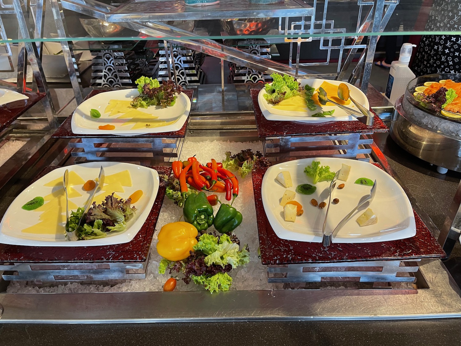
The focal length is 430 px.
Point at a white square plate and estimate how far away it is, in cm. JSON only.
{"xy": [348, 199], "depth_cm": 98.3}
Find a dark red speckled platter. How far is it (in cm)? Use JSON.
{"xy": [338, 251], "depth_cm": 83.6}
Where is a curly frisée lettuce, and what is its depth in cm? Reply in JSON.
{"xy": [210, 261], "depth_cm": 84.7}
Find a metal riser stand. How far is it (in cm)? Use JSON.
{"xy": [344, 272], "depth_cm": 86.0}
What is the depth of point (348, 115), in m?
1.148
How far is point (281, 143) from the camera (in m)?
1.150
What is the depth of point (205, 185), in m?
1.070
